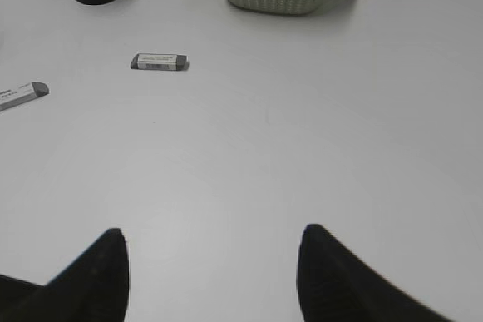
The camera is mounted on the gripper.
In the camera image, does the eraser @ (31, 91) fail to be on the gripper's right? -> Yes.
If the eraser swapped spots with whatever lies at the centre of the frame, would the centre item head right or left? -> Left.
